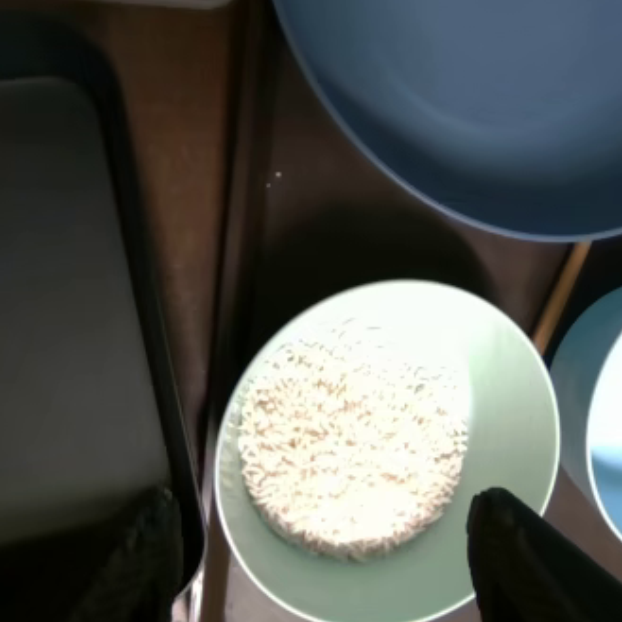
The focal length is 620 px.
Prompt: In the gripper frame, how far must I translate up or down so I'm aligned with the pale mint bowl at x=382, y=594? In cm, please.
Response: Down 11.9 centimetres

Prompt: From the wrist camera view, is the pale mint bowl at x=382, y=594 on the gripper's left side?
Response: No

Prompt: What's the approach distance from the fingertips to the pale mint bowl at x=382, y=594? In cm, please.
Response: ~8.2 centimetres

